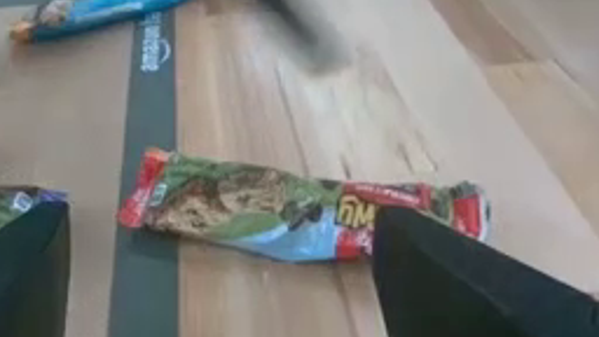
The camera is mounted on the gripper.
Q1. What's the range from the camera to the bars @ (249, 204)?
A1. about 0.295 m

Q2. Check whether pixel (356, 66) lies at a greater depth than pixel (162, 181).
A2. yes

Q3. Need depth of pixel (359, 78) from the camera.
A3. about 0.400 m

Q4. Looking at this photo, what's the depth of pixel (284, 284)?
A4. about 0.287 m

